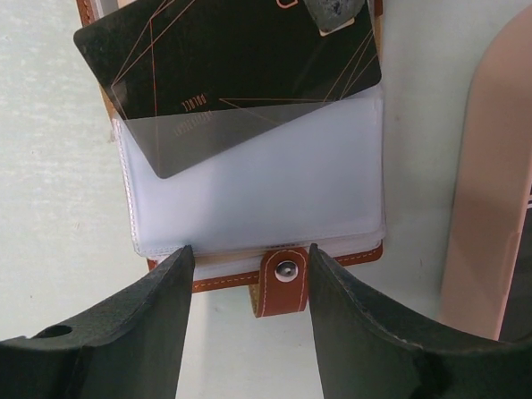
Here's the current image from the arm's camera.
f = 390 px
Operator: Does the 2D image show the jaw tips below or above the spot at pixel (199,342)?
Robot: Above
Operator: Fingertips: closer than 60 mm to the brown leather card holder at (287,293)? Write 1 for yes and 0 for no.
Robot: 1
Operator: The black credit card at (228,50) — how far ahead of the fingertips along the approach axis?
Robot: 35 mm
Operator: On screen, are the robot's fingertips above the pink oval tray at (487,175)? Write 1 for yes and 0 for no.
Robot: 0
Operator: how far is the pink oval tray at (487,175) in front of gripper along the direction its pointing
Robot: 19 mm
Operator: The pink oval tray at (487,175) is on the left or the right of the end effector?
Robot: Right
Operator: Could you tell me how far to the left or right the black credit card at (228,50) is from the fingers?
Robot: Left 6 mm
